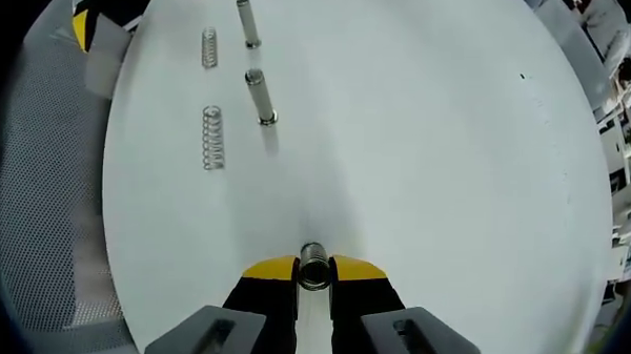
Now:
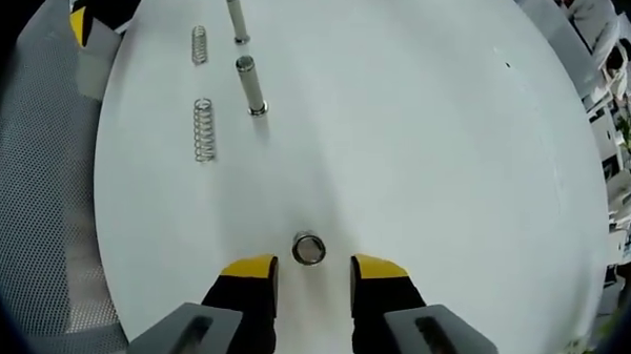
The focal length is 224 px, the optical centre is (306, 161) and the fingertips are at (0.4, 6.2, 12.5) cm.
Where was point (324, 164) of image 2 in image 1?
[334, 174]
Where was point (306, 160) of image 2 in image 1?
[316, 170]
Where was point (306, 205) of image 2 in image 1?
[317, 212]
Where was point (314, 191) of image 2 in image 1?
[325, 198]
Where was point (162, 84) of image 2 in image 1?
[171, 88]
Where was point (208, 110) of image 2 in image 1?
[217, 118]
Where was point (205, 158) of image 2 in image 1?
[214, 167]
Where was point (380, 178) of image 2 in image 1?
[390, 186]
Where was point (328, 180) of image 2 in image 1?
[338, 189]
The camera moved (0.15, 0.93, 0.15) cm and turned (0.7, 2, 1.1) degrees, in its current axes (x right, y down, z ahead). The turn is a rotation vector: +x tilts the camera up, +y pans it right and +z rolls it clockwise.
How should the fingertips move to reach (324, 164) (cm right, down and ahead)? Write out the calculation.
Match in image 1: (334, 174)
Lens distortion: small
Corrected for the turn = (334, 174) rotated by (-0.7, -2, -1.1) degrees = (326, 176)
Parallax in y = 176 - 164 = 12 px
Pixels from centre = 176 - 161 = 15 px
Depth = (focal length * move down - pixels from centre * move ahead) / parallax = (224 * 0.93 - 15 * 0.15) / 12 = (208.32 - 2.25) / 12 = 206.07 / 12 = 17.2 cm
Right of the camera = (x - centre x) * depth / focal length = (324 - 306) * 17.2 / 224 = 1.4 cm
Down from the camera = (y - centre y) * depth / focal length = (164 - 161) * 17.2 / 224 = 0.2 cm
Offset = (right, down, depth) - fingertips = (1.4, 0.2, 17.2) - (0.4, 6.2, 12.5) = (1.0, -6.0, 4.7) cm
Would closing now pinch that exact spot? no
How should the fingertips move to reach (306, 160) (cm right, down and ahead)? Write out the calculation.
Match in image 1: (316, 170)
Lens distortion: small
Corrected for the turn = (316, 170) rotated by (-0.7, -2, -1.1) degrees = (308, 173)
Parallax in y = 173 - 160 = 13 px
Pixels from centre = 173 - 161 = 12 px
Depth = (focal length * move down - pixels from centre * move ahead) / parallax = (224 * 0.93 - 12 * 0.15) / 13 = (208.32 - 1.8) / 13 = 206.52 / 13 = 15.9 cm
Right of the camera = (x - centre x) * depth / focal length = (306 - 306) * 15.9 / 224 = 0.0 cm
Down from the camera = (y - centre y) * depth / focal length = (160 - 161) * 15.9 / 224 = -0.1 cm
Offset = (right, down, depth) - fingertips = (0.0, -0.1, 15.9) - (0.4, 6.2, 12.5) = (-0.4, -6.3, 3.4) cm
Would closing now pinch that exact spot? no
